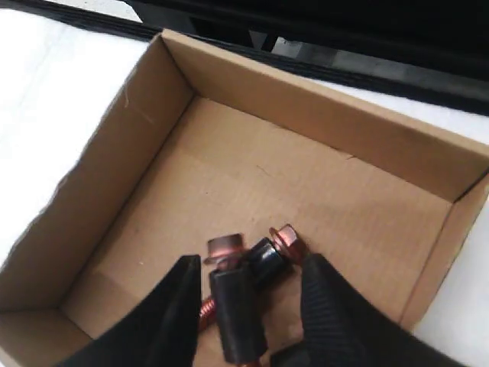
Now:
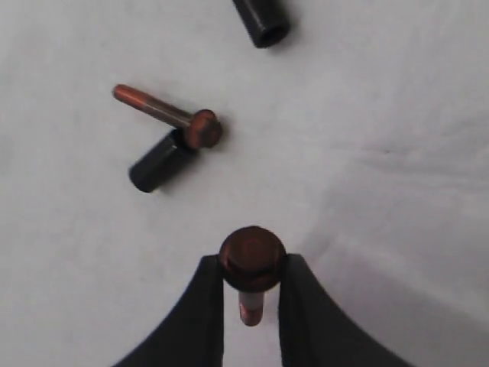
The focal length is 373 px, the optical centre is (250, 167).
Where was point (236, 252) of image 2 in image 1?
moved
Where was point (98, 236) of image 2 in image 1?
out of view
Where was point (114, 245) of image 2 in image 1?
out of view
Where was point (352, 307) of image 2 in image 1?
out of view
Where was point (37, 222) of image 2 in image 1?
out of view
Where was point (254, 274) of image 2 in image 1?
moved
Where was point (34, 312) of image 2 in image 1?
out of view
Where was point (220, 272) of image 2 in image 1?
on the gripper
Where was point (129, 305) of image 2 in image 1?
out of view
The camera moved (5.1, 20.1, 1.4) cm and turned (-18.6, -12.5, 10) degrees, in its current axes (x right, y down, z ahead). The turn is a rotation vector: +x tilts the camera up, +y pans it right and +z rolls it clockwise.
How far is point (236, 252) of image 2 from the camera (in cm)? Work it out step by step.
Same point in image 1: it moved, so can't triangulate
Depth by eye: about 10.8 cm
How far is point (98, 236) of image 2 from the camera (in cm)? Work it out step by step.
Same point in image 1: out of view, so can't triangulate
Depth by eye: about 22.8 cm
